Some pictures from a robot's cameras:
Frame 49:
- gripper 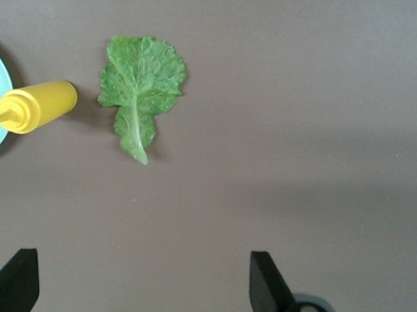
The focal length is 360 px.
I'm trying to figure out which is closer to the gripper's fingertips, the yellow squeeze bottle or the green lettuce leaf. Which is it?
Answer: The yellow squeeze bottle
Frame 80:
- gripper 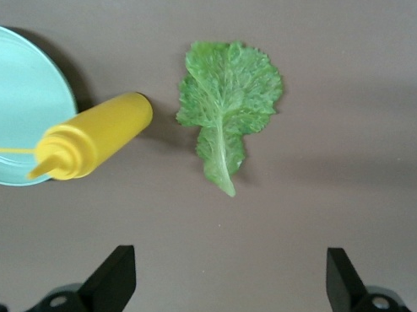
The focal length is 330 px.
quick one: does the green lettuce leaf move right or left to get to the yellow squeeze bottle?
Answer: Left
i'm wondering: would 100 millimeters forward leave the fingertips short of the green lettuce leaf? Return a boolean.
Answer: True
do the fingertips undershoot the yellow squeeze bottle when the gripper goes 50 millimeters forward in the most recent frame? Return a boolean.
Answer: True
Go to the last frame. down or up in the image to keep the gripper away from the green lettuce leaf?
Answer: Down
